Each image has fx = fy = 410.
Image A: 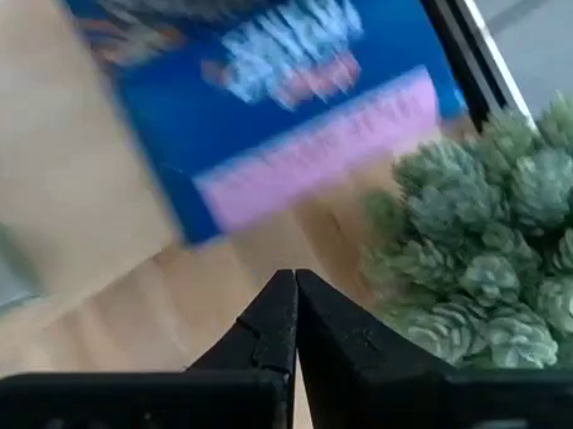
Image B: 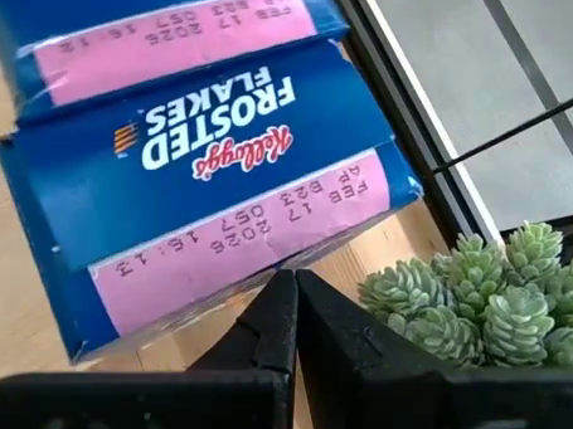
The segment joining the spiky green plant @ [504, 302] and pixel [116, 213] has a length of 4.9 inches.
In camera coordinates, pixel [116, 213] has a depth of 3.4 inches.
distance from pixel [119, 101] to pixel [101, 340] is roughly 2.1 inches
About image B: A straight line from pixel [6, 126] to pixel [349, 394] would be 7.7 inches long.
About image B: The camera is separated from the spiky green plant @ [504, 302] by 5.5 inches.
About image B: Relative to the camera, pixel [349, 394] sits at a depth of 2.4 inches.
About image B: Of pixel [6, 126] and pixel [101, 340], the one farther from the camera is pixel [6, 126].
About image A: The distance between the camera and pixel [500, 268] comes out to 6.0 inches.
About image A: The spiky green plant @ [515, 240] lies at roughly 6.5 inches from the camera.
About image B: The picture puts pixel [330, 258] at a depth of 10.2 inches.
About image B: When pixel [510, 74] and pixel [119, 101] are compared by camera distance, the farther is pixel [510, 74].
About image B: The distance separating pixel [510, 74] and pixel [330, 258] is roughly 64.0 inches.
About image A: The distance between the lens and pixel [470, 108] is 10.9 inches.
